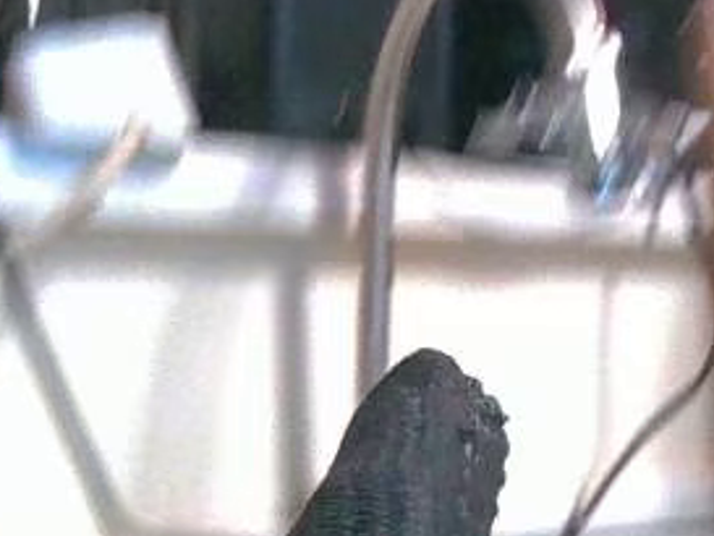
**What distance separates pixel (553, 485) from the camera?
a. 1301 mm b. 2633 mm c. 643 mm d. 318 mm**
c

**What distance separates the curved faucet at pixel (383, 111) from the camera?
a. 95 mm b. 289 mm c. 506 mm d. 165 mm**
c

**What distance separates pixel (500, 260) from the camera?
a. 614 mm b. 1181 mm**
a

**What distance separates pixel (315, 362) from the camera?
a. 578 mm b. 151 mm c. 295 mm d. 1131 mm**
a

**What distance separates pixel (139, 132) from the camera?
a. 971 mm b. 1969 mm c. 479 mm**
c

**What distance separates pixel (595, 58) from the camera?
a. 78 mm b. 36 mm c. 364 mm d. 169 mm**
c

